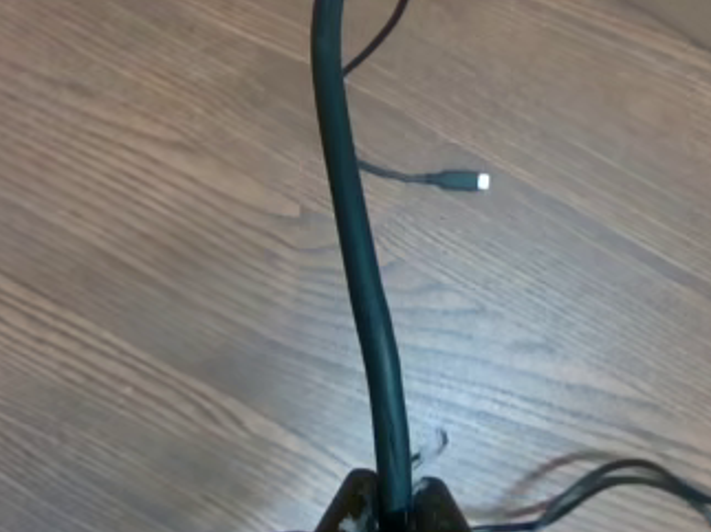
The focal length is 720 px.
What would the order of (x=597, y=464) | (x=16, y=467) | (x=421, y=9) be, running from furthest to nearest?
(x=421, y=9), (x=597, y=464), (x=16, y=467)

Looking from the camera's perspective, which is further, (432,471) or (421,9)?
(421,9)

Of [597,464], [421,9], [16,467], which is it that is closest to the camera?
[16,467]

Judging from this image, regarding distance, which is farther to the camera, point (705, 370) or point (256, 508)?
point (705, 370)

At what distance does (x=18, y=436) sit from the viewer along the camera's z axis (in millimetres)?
416

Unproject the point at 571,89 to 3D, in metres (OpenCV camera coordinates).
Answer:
(0.153, -0.125, 0.493)

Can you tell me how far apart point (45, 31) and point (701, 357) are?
1.561 feet

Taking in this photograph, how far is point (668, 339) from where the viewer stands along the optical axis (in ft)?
1.533

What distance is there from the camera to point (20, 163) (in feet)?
1.455

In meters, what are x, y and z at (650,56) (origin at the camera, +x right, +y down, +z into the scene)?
(0.216, -0.153, 0.505)

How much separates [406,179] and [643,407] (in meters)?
0.216

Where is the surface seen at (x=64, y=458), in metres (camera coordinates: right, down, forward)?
(-0.163, 0.109, 0.416)

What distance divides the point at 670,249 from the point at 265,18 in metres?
0.316

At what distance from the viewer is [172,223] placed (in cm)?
44.6

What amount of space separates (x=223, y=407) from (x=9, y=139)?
0.207 metres

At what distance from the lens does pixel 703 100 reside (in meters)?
0.503

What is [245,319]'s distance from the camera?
440 mm

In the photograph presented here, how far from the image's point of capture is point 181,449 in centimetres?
42.3

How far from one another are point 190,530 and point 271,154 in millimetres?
230

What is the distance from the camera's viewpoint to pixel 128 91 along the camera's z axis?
1.504 ft

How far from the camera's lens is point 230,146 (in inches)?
18.06

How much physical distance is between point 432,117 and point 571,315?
0.528ft

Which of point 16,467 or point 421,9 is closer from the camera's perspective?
point 16,467
